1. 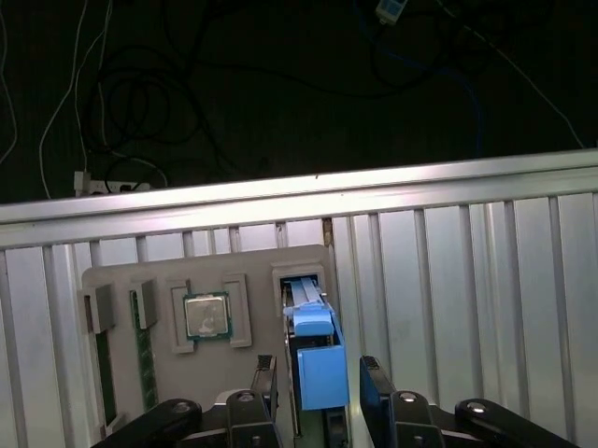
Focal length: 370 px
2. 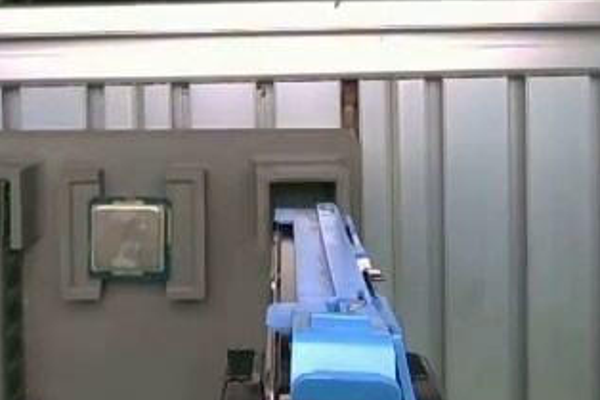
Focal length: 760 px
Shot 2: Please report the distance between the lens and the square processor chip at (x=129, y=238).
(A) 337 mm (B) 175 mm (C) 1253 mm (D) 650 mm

A

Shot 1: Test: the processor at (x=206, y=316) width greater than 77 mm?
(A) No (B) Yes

A

